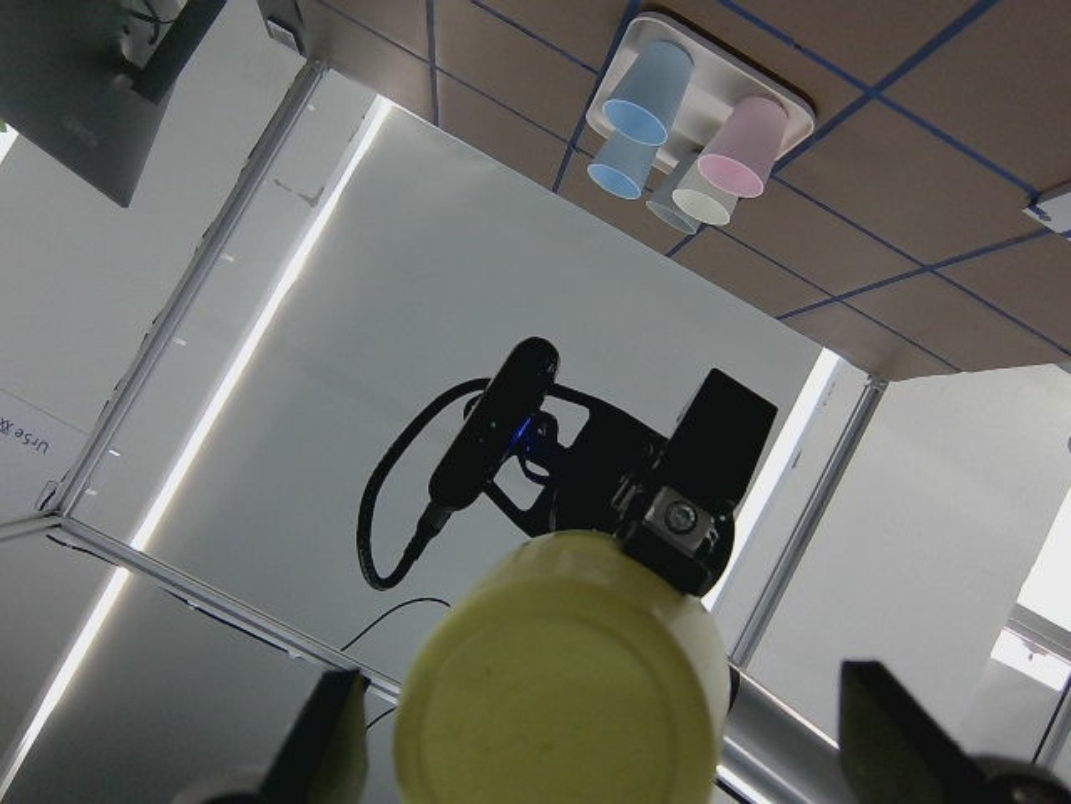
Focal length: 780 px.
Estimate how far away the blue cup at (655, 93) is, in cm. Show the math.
Real span: about 6.6 cm
Edge pixels: (626, 72), (678, 109)
Span in pixels = sqrt((678 - 626)^2 + (109 - 72)^2) = 64 px
Distance = focal length * real span / span in pixels = 780 * 6.6 / 64 = 80.4 cm
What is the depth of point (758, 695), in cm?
57.4
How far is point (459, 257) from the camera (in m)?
2.515
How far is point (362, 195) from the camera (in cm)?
249.5
